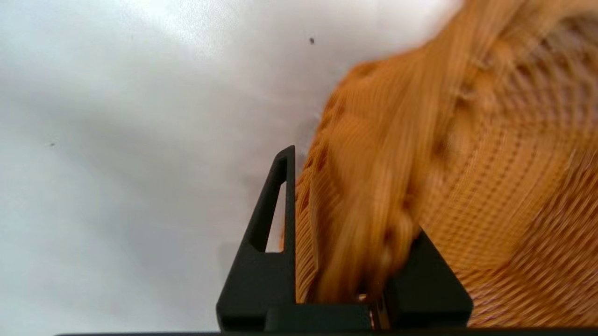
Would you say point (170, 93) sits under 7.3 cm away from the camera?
no
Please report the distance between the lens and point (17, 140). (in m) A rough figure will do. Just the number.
0.10
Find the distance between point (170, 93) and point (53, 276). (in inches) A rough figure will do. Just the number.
4
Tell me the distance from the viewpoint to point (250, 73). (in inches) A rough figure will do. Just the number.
5
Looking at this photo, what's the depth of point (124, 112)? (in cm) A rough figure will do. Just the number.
11
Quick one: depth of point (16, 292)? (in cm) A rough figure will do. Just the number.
12
